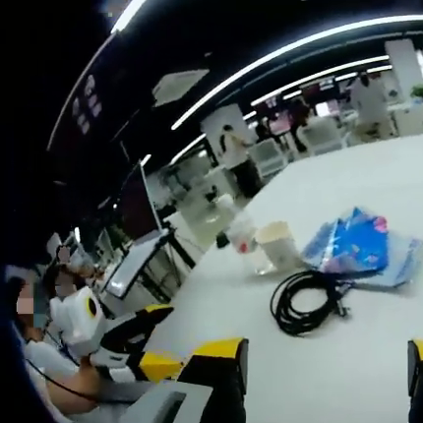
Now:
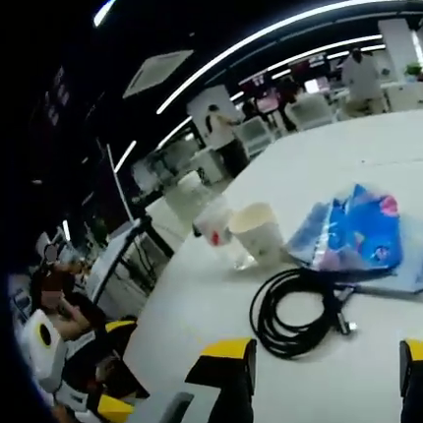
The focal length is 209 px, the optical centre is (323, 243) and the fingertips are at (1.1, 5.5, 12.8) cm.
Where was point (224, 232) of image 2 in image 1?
[251, 242]
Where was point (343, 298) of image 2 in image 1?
[342, 292]
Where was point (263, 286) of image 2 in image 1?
[281, 284]
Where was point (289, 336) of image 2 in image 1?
[300, 319]
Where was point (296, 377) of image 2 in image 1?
[303, 348]
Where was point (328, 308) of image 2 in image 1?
[330, 298]
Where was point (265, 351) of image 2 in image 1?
[280, 331]
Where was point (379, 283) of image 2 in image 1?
[368, 280]
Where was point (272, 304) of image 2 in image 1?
[288, 297]
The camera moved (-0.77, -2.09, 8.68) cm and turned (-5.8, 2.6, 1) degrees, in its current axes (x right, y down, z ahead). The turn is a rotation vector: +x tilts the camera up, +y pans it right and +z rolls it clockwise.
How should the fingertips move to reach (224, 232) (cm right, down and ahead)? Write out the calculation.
Same point in image 1: (251, 242)
Lens distortion: too large to triangulate
Estimated depth ≈ 28.0 cm
Right of the camera ≈ -14.4 cm
Down from the camera ≈ -1.5 cm
From the fingertips = (right, down, depth) - fingertips = (-14.4, -1.5, 28.0) - (1.1, 5.5, 12.8) = (-15.5, -7.0, 15.2) cm
Between the fingers? no
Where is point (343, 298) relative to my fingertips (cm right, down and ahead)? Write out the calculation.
Same point in image 1: (342, 292)
Lens distortion: small
Without the rotation = (342, 292) rotated by (5.8, -2.6, -1) degrees = (333, 270)
Parallax in y = 270 - 298 = -28 px
Pixels from centre = 270 - 243 = 27 px
Depth = (focal length · move down - pixels from centre · move ahead) / parallax = (209 · (-2.09) - 27 · 8.68) / (-28) = (-436.81 - 234.36) / (-28) = -671.17 / (-28) = 24.0 cm
Right of the camera ≈ 2.4 cm
Down from the camera ≈ 6.6 cm
From the fingertips = (right, down, depth) - fingertips = (2.4, 6.6, 24.0) - (1.1, 5.5, 12.8) = (1.3, 1.1, 11.2) cm
Between the fingers? no
